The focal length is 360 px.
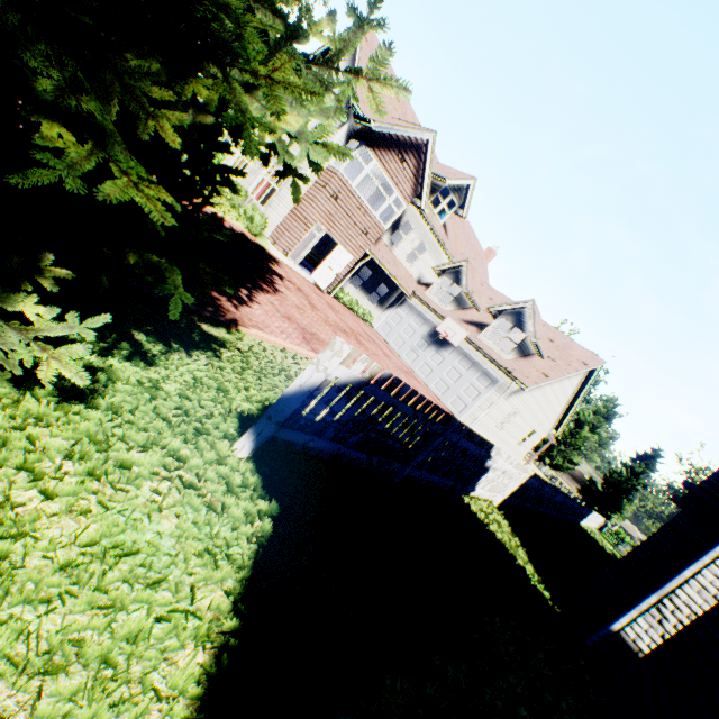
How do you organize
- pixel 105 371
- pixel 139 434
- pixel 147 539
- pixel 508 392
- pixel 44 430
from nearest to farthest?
pixel 147 539 → pixel 44 430 → pixel 139 434 → pixel 105 371 → pixel 508 392

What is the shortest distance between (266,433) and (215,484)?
0.59m

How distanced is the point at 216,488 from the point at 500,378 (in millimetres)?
17526

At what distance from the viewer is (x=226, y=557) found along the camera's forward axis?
2.48 meters

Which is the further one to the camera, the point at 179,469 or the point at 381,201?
the point at 381,201

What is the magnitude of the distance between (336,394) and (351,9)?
283cm

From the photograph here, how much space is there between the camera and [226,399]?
3959 mm

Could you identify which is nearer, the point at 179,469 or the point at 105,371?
the point at 179,469

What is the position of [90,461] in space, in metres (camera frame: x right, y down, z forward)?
(-1.72, 0.65, 2.29)

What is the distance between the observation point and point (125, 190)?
1938 mm

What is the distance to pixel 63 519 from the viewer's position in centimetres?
201

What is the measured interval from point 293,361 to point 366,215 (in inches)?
494

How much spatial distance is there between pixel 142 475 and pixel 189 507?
1.36 feet

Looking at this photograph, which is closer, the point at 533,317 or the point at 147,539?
the point at 147,539

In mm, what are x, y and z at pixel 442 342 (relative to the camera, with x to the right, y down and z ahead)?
(4805, -1013, 20922)

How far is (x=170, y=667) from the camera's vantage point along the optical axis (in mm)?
1764

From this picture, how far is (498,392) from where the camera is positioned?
18.0 meters

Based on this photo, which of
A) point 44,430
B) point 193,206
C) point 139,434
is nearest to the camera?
point 44,430

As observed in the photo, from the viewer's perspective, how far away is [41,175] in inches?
66.4

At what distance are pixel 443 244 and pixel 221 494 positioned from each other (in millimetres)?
22551

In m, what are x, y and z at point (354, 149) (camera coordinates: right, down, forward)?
(-0.23, -9.33, 16.02)

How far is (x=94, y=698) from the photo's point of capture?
1494 millimetres

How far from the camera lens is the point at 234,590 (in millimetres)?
2225
